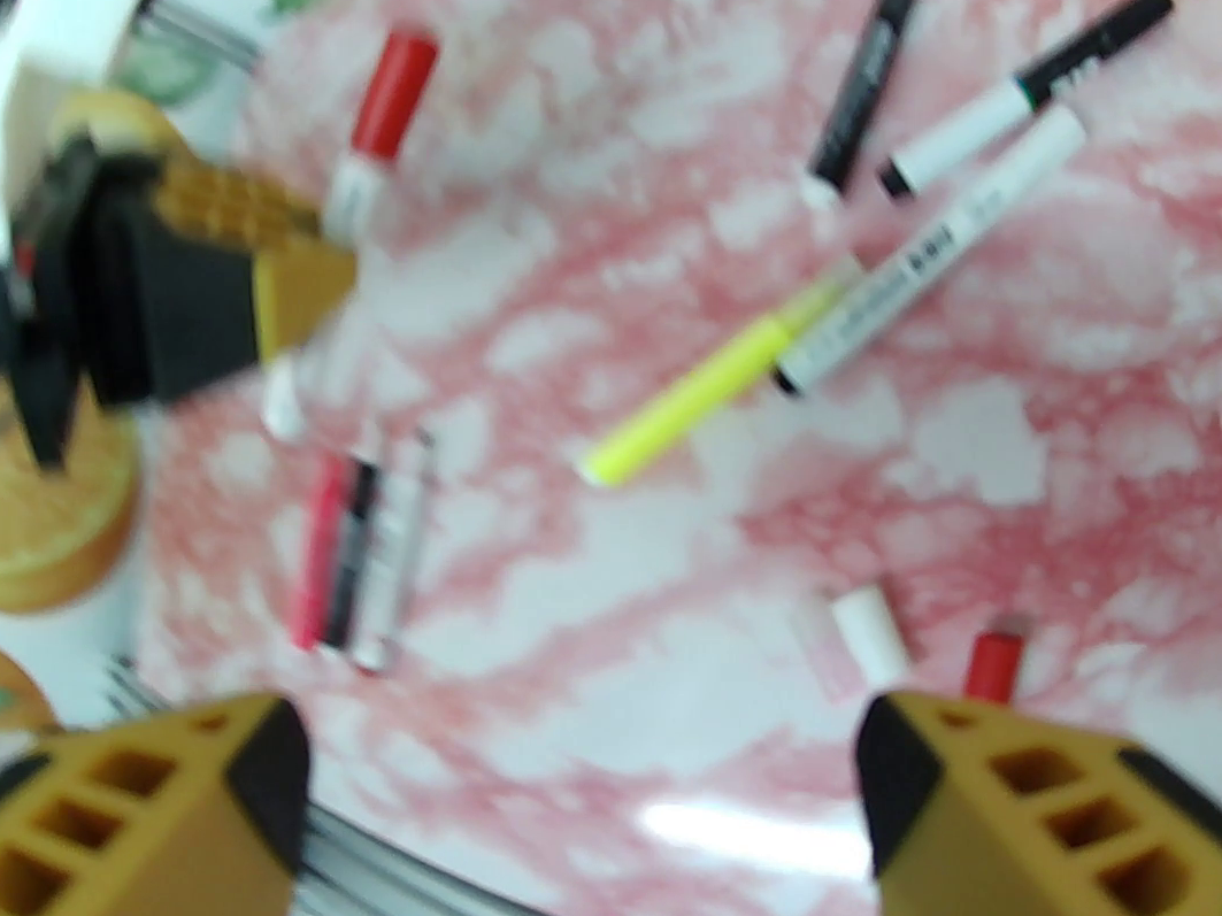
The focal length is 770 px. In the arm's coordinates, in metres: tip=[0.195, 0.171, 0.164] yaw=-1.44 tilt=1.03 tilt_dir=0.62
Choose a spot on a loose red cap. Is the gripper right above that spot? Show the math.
Loose red cap: at (993, 666)
Where the gripper would land: (918, 680)
Error right in the image ≈ 0.026 m
Error up in the image ≈ 0.002 m
Image right, in the arm's axes = (cos(yaw), sin(yaw)) = (cos(-1.44), sin(-1.44)) = (0.130, -0.991)
Image up, in the arm's axes = (-sin(yaw), cos(yaw)) = (0.991, 0.130)
Move = error right * image right + error up * image up = 0.026 * (0.130, -0.991) + 0.002 * (0.991, 0.130) = (0.005, -0.026) m
Goal = tip + move = (0.195, 0.171) + (0.005, -0.026) = (0.200, 0.145) m
Length of the move = sqrt(0.005^2 + (-0.026)^2) = 0.026 m
Lined up (within 0.02 m)? 0.026 >= 0.02, so no
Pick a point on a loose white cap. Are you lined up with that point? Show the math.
Loose white cap: at (870, 633)
Where the gripper would land: (918, 680)
Error right in the image ≈ -0.012 m
Error up in the image ≈ 0.017 m
Image right, in the arm's axes = (cos(yaw), sin(yaw)) = (cos(-1.44), sin(-1.44)) = (0.130, -0.991)
Image up, in the arm's axes = (-sin(yaw), cos(yaw)) = (0.991, 0.130)
Move = error right * image right + error up * image up = -0.012 * (0.130, -0.991) + 0.017 * (0.991, 0.130) = (0.015, 0.014) m
Goal = tip + move = (0.195, 0.171) + (0.015, 0.014) = (0.210, 0.185) m
Length of the move = sqrt(0.015^2 + 0.014^2) = 0.021 m
Lined up (within 0.02 m)? 0.021 >= 0.02, so no
